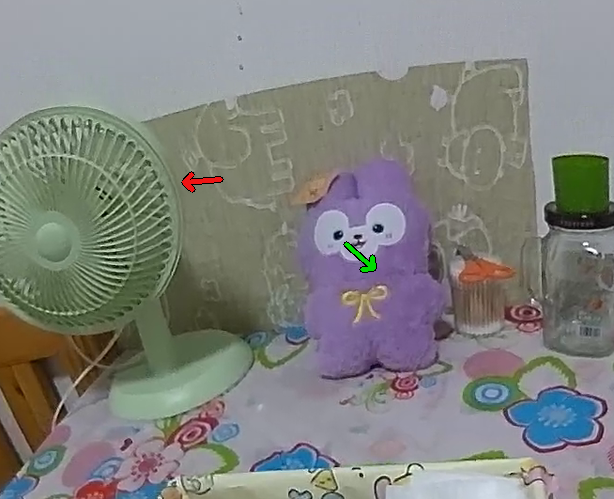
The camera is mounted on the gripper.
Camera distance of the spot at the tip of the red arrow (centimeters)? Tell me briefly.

It's about 70.3 centimeters away.

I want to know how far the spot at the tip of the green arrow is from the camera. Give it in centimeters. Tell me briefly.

55.8 centimeters or so.

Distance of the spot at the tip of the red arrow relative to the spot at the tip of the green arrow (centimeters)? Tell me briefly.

Estimated: 27.9 centimeters.

